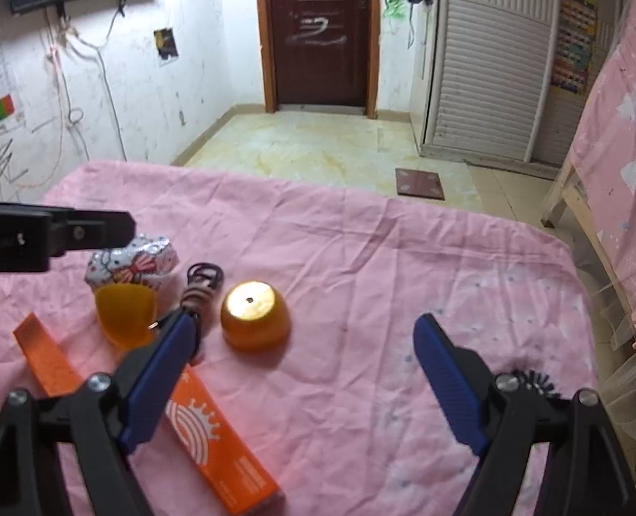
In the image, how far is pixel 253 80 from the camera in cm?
227.5

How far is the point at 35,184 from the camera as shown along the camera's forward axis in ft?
2.602

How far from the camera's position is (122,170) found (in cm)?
31.3

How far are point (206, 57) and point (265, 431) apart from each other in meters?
2.363

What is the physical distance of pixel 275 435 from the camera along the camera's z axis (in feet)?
0.461

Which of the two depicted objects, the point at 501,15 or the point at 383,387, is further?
the point at 501,15

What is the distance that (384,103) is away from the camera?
2.270 meters

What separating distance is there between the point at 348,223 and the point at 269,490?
0.622ft

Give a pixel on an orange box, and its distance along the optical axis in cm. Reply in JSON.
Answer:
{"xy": [225, 455], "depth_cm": 11.3}

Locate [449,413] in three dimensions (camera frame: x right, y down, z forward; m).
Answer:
(0.039, 0.046, 0.081)

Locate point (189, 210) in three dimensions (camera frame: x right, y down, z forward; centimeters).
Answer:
(-11.4, -4.1, 26.4)

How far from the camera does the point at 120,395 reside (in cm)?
6.3

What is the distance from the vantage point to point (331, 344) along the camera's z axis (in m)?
0.178

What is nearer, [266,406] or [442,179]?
[266,406]

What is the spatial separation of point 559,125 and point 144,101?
252.8 cm

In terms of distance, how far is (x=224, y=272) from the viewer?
216 millimetres

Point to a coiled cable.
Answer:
(201, 286)

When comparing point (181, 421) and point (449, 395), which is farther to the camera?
point (181, 421)

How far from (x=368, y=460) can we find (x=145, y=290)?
0.495 feet
